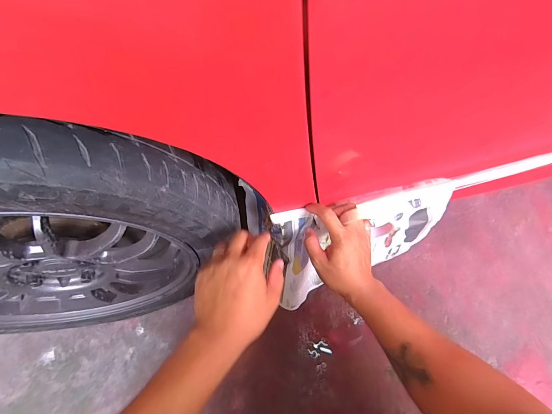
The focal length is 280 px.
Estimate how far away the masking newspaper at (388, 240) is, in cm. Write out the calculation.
Endpoints: (271, 231), (451, 196)
Real size ≈ 37.3 cm
Size in pixels = √((451 - 271)² + (231 - 196)²) = 183 px
Depth = focal length × real size / size in pixels = 280 × 37.3 / 183 = 57.1 cm
